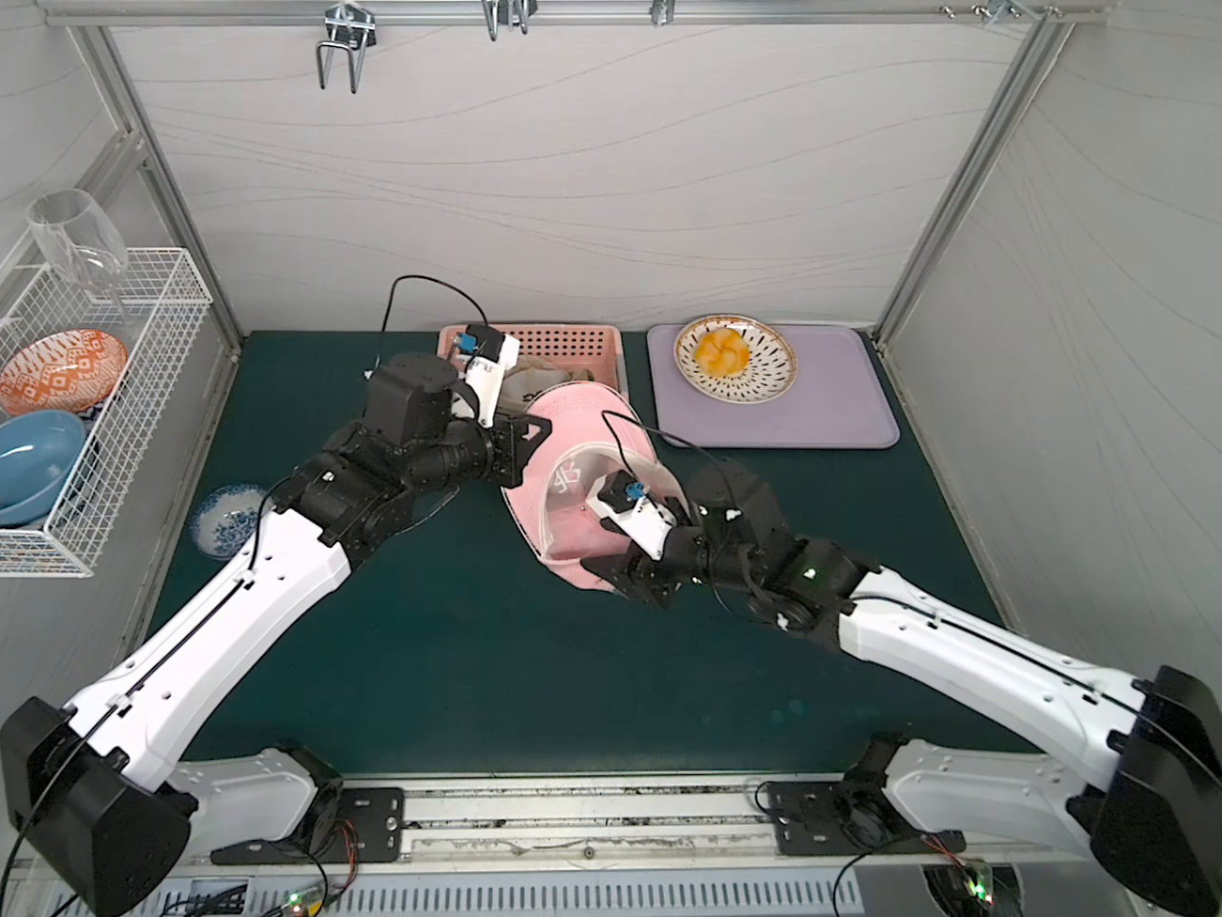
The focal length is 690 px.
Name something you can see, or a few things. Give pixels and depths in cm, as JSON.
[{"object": "white speckled plate", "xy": [769, 374], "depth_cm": 116.4}, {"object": "orange patterned bowl", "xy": [89, 363], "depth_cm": 73.2}, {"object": "yellow bread roll", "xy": [722, 351], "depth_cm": 116.5}, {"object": "lilac plastic tray", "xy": [838, 396], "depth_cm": 113.5}, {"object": "clear drinking glass", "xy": [100, 256], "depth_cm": 69.8}, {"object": "aluminium base rail", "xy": [470, 828], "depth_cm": 76.0}]
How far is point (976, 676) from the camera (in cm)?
47.6
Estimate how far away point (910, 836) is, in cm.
64.4
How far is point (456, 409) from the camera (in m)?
0.559
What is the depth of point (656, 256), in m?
1.158
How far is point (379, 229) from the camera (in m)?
1.080
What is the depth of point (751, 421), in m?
1.112
